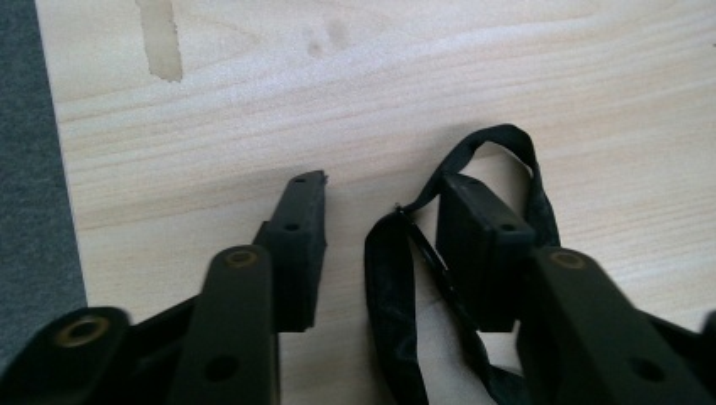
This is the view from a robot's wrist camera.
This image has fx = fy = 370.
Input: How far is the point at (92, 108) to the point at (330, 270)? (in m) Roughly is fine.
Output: About 0.09 m apart.
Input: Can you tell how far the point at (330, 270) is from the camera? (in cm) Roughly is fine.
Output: The depth is 11 cm.
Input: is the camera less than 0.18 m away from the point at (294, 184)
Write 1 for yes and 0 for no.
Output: 1
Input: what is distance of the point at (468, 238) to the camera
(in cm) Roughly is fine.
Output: It's 8 cm away.
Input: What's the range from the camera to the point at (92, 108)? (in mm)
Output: 107 mm.
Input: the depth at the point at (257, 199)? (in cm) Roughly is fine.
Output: About 11 cm.
